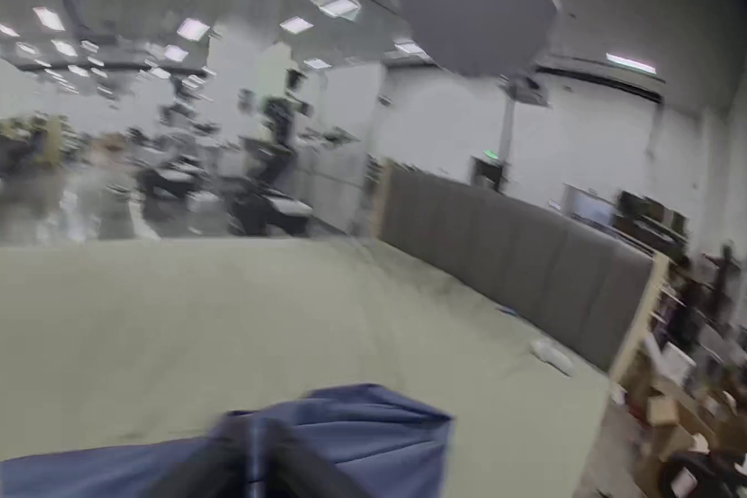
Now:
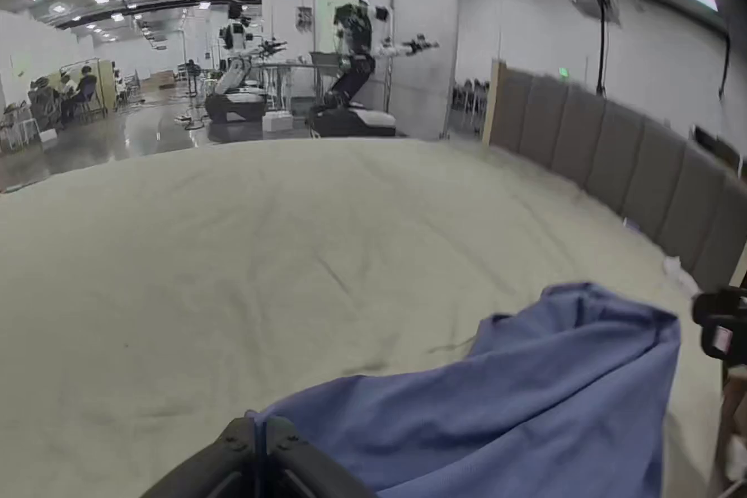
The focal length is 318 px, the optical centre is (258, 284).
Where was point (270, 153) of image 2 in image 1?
[150, 255]
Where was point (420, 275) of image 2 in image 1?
[202, 376]
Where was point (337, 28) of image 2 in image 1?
[265, 119]
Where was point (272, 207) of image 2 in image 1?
[122, 312]
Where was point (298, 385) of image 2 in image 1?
[81, 441]
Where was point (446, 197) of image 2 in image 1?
[278, 304]
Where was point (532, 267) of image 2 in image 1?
[324, 369]
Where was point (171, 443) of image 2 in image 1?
[8, 460]
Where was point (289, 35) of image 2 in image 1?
[228, 116]
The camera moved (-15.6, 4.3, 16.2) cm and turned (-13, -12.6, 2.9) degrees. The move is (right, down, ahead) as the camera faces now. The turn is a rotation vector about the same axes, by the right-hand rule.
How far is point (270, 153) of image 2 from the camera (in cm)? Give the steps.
Match in image 1: (150, 255)
Lens distortion: too large to triangulate
Depth by eye: about 73.9 cm
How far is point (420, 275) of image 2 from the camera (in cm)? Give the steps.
Match in image 1: (202, 376)
Lens distortion: too large to triangulate
Depth by eye: about 32.9 cm
